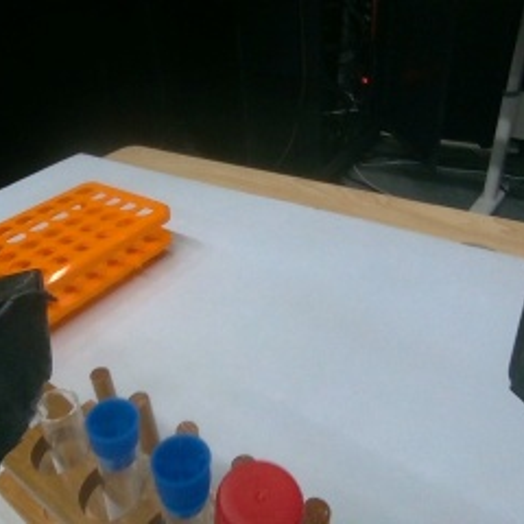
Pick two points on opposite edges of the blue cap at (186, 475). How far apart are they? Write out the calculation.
Actual span ≈ 1.5 cm
Edges: (153, 475), (210, 475)
Span in pixels = 210 - 153 = 57 px
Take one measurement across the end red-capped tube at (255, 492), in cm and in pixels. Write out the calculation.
Actual span ≈ 2.0 cm
Edges: (217, 492), (300, 492)
Span in pixels = 300 - 217 = 83 px
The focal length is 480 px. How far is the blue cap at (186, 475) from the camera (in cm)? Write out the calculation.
Distance = focal length * actual span / span in pixels = 480 * 1.5 / 57 = 12.6 cm
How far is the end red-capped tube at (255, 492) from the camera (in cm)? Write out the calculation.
Distance = focal length * actual span / span in pixels = 480 * 2.0 / 83 = 11.6 cm
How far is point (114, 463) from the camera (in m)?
0.147
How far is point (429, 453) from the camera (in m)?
0.256
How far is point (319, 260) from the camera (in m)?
0.415
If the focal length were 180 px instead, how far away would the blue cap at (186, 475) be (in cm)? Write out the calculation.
Distance = focal length * actual span / span in pixels = 180 * 1.5 / 57 = 4.7 cm
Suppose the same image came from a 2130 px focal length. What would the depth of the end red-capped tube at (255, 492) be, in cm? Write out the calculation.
Distance = focal length * actual span / span in pixels = 2130 * 2.0 / 83 = 51.3 cm
